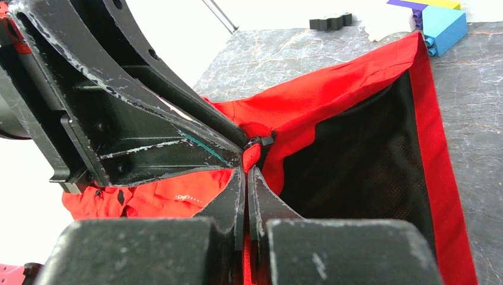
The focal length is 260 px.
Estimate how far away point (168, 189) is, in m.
0.473
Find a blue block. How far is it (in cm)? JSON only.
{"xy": [444, 21], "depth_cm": 28.9}
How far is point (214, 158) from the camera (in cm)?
15.4
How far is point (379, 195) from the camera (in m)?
0.268
